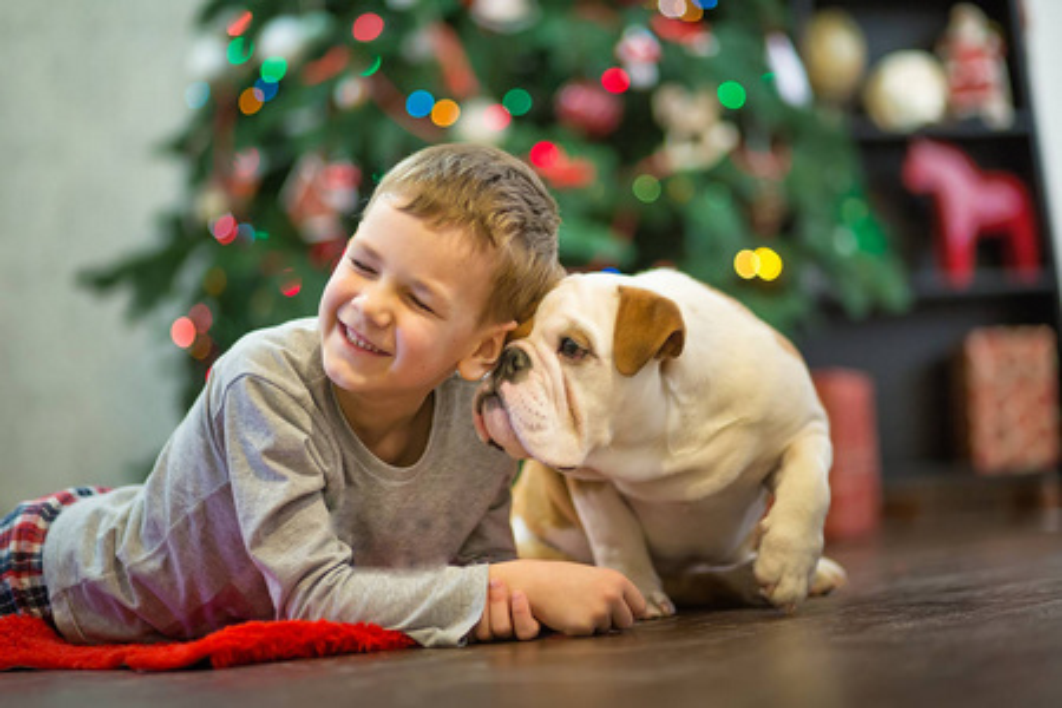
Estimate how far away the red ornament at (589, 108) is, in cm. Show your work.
Edges: (554, 107), (623, 107)
Actual size ≈ 14.2 cm
Size in the image = 623 - 554 = 69 px
Focal length ≈ 1190 px
Depth = focal length * actual size / size in the image = 1190 * 14.2 / 69 = 244.9 cm
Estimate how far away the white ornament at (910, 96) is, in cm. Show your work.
Edges: (863, 91), (948, 91)
Actual size ≈ 24.4 cm
Size in the image = 948 - 863 = 85 px
Depth = focal length * actual size / size in the image = 1190 * 24.4 / 85 = 341.6 cm
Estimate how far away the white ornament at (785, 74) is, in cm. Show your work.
Edges: (773, 32), (800, 106)
Actual size ≈ 20.4 cm
Size in the image = sqrt((800 - 773)^2 + (106 - 32)^2) = 79 px
Depth = focal length * actual size / size in the image = 1190 * 20.4 / 79 = 307.3 cm
